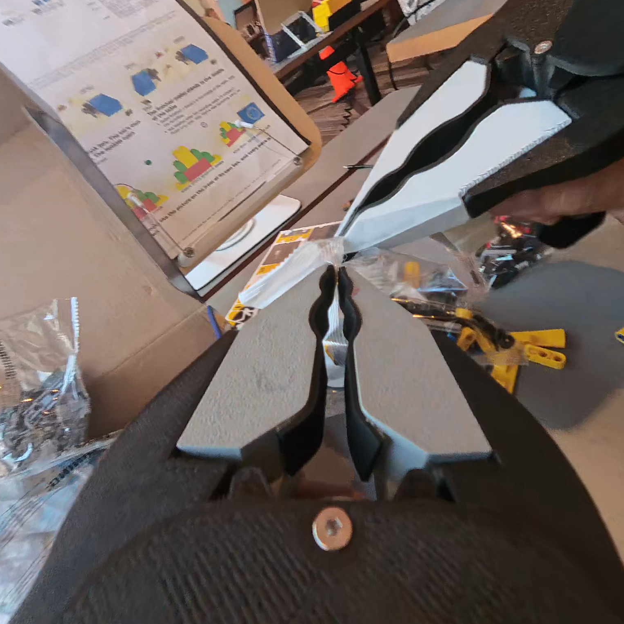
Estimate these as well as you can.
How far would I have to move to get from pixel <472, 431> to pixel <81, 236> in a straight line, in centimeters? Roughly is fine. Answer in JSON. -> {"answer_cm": 37}
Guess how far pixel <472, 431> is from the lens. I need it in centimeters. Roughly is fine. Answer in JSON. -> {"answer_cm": 7}
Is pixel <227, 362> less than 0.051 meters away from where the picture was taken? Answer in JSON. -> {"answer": false}
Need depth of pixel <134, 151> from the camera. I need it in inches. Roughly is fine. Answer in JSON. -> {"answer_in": 16}
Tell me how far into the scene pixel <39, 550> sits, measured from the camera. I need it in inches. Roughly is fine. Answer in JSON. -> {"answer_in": 11}
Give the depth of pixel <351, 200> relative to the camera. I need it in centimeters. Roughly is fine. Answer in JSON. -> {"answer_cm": 45}
